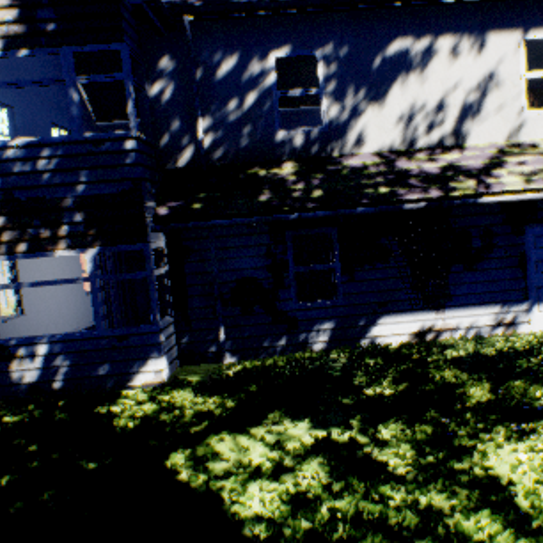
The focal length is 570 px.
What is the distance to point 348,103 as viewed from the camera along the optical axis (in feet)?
36.9

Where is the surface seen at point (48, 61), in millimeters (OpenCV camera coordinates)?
(-6574, -6327, 18146)

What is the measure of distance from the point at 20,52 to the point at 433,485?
9.70 metres

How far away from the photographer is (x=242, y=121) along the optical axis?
1143cm

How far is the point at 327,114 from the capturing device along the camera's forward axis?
37.1 ft

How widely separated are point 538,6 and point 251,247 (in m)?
7.53

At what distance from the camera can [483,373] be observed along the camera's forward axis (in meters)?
9.07

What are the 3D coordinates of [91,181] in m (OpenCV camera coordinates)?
(-3.13, -1.59, 10.59)

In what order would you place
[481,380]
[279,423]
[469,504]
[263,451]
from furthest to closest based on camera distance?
[481,380] → [279,423] → [263,451] → [469,504]

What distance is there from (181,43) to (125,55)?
1488mm

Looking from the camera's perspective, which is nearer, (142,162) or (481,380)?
(481,380)

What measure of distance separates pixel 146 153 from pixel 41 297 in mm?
7100

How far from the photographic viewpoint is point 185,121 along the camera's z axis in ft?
37.8

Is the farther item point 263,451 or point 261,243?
point 261,243

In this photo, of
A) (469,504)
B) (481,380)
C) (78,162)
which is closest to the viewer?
(469,504)

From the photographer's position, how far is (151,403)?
9.61 metres

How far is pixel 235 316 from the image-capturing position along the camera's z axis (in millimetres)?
11766

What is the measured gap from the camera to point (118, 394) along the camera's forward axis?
10.5 meters

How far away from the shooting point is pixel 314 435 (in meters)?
7.57

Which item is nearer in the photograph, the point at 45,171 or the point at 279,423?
the point at 279,423

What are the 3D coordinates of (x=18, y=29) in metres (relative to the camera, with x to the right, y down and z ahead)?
(-4.28, -4.17, 10.46)

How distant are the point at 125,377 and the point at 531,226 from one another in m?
8.51

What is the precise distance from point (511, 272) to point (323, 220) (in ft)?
13.3
